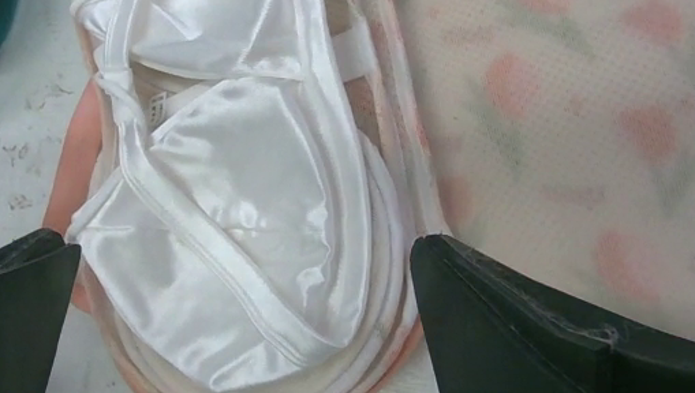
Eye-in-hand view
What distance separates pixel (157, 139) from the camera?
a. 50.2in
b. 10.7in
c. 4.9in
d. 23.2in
b

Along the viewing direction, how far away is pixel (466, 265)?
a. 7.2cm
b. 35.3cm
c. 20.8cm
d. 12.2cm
d

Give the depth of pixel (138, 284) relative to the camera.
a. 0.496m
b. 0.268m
b

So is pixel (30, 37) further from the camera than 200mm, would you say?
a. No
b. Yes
b

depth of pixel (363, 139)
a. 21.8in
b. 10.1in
b

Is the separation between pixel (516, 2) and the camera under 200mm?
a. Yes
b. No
b

